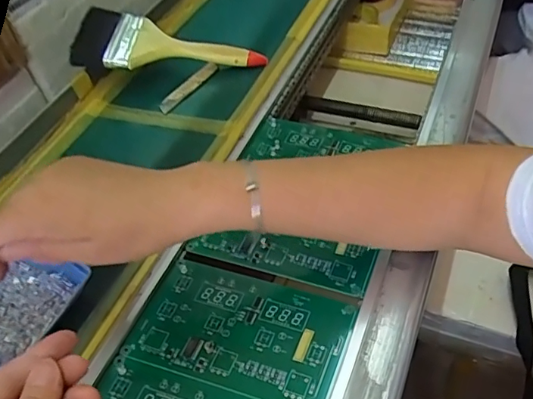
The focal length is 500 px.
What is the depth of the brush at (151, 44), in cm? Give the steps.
Edges: (70, 51), (267, 57)
True size across the line of sight ≈ 24.9 cm
Size in pixels = sqrt((267 - 70)^2 + (57 - 51)^2) = 197 px
Depth = focal length * true size / size in pixels = 500 * 24.9 / 197 = 63.2 cm
